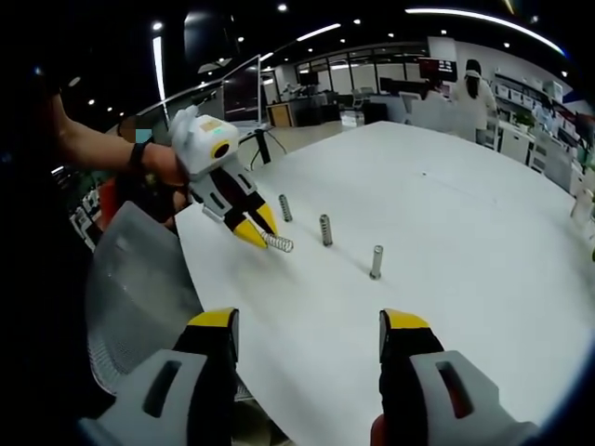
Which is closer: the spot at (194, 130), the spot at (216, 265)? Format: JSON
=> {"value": "spot at (194, 130)"}
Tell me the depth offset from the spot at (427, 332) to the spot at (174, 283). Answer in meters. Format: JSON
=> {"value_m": 0.252}
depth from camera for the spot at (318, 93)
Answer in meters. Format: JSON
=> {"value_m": 4.560}
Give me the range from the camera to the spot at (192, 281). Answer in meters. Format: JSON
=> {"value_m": 0.315}
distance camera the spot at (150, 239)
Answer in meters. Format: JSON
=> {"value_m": 0.346}
